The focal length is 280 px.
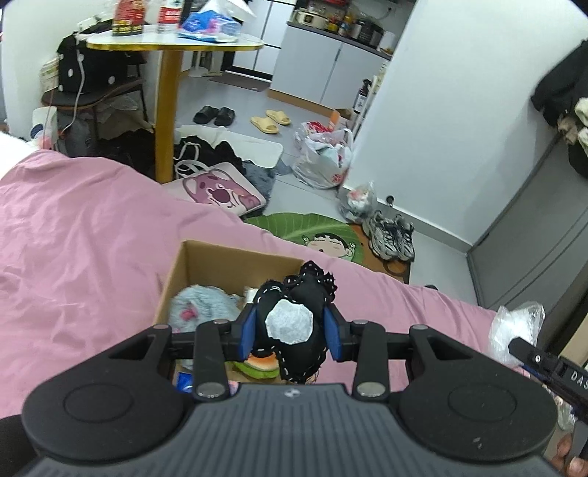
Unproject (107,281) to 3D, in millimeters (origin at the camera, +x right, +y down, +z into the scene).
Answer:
(-261, 52, 324)

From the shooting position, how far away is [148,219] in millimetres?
410

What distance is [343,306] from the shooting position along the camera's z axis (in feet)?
1.35

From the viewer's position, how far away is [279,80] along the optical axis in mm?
2105

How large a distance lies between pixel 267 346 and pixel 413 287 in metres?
0.42

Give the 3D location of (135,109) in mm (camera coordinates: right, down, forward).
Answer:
(-843, -736, 1172)

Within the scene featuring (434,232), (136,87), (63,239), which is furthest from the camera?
(434,232)

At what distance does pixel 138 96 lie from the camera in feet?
3.73

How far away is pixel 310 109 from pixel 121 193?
215.1 centimetres

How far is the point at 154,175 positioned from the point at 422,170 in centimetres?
124.1

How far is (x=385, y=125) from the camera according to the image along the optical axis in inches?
45.29

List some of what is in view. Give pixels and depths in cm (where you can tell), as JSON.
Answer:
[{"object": "open cardboard box", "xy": [220, 260], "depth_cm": 32.7}, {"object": "pink bear cushion", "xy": [217, 191], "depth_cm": 103.7}, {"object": "pink bedspread", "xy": [85, 239], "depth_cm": 34.9}, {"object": "grey fluffy toy", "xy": [206, 304], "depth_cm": 26.7}, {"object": "soft burger-like toy", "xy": [261, 363]}, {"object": "yellow-legged table", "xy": [169, 109], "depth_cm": 78.3}]

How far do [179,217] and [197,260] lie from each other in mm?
139

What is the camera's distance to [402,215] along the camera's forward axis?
1396 millimetres

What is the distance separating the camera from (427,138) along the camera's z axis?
1.12m

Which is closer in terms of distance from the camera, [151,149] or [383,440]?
[383,440]

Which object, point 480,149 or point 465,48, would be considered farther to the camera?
point 480,149

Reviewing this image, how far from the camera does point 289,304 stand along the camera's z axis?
13.4 cm
